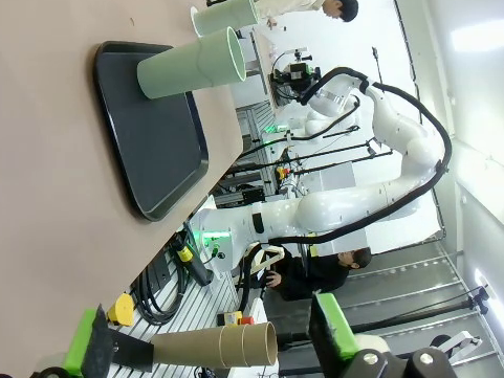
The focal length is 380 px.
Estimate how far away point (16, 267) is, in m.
0.28
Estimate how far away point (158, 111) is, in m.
0.64
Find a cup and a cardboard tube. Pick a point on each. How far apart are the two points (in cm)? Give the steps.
Cup: at (212, 61), depth ≈ 51.8 cm
Cardboard tube: at (260, 347), depth ≈ 63.7 cm
Offset in the image plane ≈ 47.7 cm
Depth offset = 63.7 - 51.8 = 11.9 cm
Straight-line distance = sqrt(offset in the image plane^2 + depth offset^2) = sqrt(47.7^2 + 11.9^2) = 49.2 cm
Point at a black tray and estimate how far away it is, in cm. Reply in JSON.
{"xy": [158, 137], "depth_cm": 62.1}
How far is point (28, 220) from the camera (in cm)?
31.1
